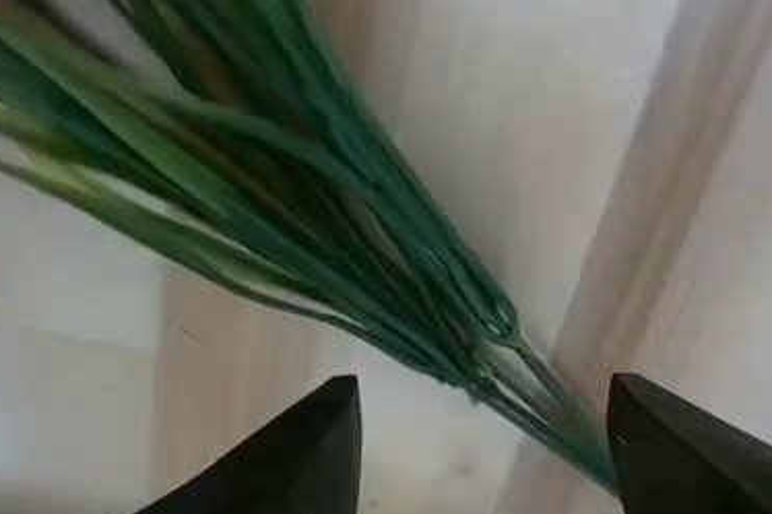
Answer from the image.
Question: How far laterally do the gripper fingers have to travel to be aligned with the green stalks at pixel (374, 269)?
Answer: 0.021 metres to the left.

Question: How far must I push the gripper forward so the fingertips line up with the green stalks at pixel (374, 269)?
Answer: 0.037 metres.

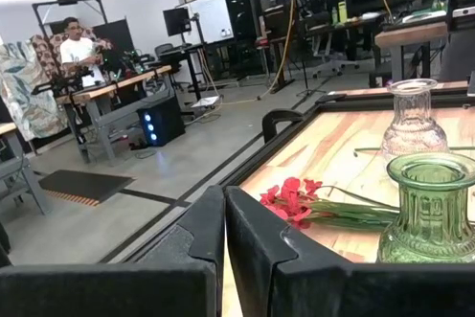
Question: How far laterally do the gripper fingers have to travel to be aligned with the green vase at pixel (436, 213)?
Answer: 0.145 metres to the right.

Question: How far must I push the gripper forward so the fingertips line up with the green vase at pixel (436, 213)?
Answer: 0.075 metres.

